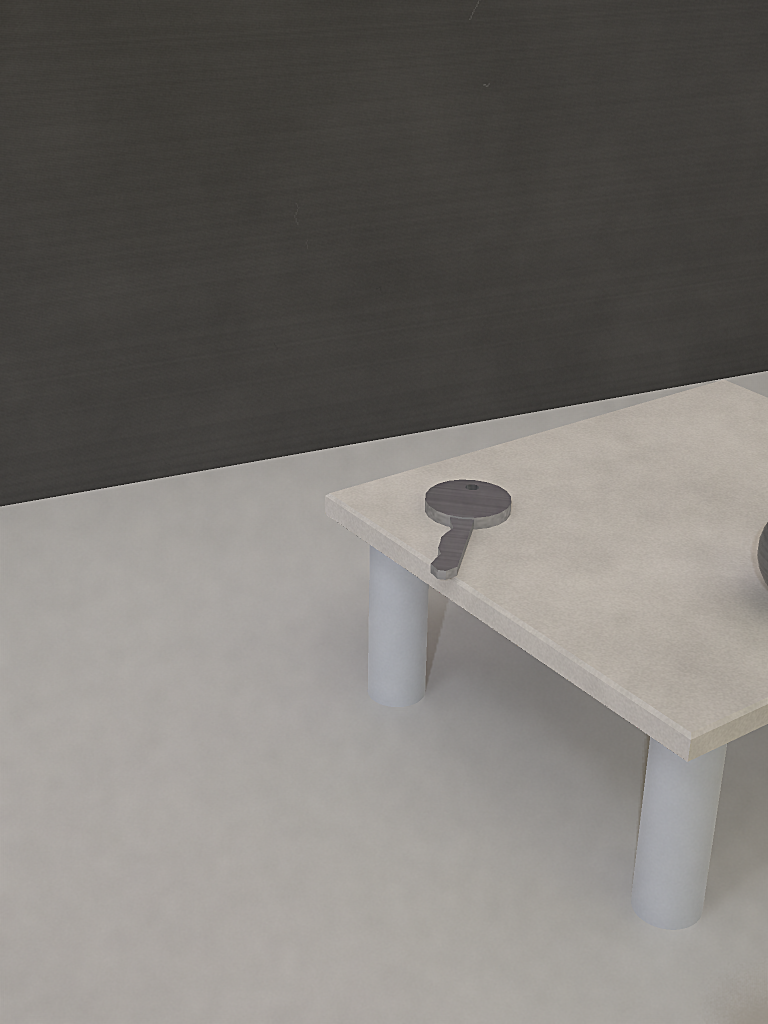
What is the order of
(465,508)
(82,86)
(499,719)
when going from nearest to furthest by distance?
1. (465,508)
2. (499,719)
3. (82,86)

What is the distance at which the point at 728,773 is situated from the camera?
0.429 m

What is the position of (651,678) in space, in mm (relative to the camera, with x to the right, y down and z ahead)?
(64, 40, 348)

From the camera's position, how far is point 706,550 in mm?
407

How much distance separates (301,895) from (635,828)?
9.5 cm

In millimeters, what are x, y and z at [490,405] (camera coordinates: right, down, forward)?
(48, -48, 658)

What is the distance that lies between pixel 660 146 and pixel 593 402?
4.68 inches

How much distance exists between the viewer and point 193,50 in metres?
0.534

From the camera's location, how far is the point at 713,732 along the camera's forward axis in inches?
13.09

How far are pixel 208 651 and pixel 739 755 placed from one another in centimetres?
17.2

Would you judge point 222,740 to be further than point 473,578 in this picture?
Yes

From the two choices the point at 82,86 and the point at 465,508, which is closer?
the point at 465,508

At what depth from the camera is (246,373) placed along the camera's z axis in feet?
1.963

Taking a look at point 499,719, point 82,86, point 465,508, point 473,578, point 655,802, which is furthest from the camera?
point 82,86

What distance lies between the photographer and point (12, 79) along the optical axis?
0.511m

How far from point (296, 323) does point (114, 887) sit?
281 millimetres

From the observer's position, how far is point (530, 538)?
41.2 centimetres

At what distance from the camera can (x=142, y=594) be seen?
1.693ft

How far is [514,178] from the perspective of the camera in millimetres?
615

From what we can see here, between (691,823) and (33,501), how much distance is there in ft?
1.051

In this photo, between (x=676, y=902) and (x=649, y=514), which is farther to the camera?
(x=649, y=514)

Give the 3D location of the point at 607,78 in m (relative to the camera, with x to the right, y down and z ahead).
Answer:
(0.094, -0.182, 0.614)

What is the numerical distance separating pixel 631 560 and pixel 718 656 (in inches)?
1.99
